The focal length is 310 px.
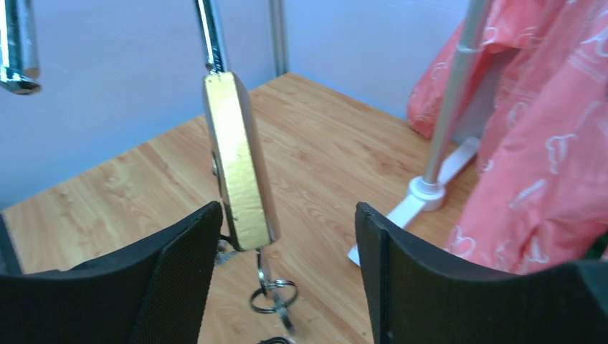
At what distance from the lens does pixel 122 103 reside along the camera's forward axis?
650mm

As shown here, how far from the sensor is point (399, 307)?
83 mm

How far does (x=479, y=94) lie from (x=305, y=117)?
1.150ft

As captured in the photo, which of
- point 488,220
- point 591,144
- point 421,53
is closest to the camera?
point 591,144

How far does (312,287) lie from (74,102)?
22.15 inches

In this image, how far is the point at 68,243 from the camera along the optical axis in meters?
0.48

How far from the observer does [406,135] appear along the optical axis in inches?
25.66

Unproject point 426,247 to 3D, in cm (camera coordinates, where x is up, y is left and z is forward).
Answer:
(-2.3, -3.7, 9.2)

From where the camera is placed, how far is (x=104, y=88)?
0.61 metres

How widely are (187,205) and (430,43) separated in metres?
0.53

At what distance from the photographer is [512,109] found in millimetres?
366

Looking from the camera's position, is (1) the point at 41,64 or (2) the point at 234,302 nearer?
(2) the point at 234,302

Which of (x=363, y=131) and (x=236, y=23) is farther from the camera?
(x=236, y=23)

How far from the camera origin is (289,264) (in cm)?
44.4

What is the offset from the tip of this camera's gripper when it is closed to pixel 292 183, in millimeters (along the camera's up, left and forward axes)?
(-5, 9, 412)

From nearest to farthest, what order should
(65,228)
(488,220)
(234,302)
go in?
(488,220)
(234,302)
(65,228)

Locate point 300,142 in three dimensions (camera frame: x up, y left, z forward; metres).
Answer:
(0.059, 0.001, 0.650)

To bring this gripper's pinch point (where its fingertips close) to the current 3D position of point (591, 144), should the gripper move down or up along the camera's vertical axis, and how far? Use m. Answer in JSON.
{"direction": "up", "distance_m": 0.036}

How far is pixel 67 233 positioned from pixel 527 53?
0.71 meters

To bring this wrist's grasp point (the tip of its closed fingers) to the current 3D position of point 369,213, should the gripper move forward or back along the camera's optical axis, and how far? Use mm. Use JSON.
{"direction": "back", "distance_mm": 24}

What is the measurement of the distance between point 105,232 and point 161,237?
490mm

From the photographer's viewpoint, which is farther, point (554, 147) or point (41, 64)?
point (41, 64)

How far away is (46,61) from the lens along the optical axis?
53.2 cm

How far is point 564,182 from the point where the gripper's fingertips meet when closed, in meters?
0.20

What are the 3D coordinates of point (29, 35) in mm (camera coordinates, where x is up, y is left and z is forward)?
(34, 68, 76)

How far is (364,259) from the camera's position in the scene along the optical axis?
126 millimetres

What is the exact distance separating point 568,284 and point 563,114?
11.27 inches
